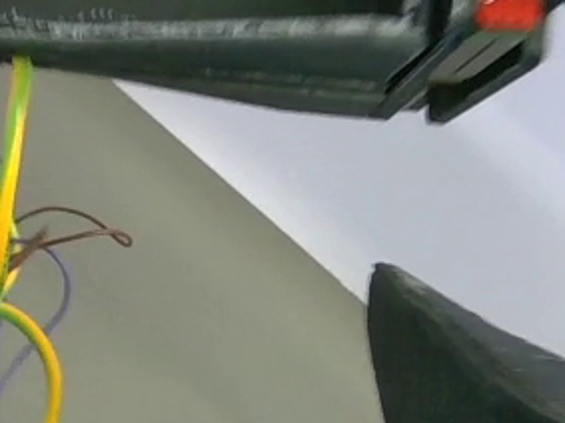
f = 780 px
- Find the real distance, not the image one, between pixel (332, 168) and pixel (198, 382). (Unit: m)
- 0.179m.
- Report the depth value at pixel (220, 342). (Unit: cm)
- 47.0cm.
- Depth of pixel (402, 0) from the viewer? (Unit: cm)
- 11.7cm.
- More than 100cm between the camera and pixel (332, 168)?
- No.
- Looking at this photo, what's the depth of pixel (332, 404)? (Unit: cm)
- 50.6cm.
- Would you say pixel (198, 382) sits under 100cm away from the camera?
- Yes.
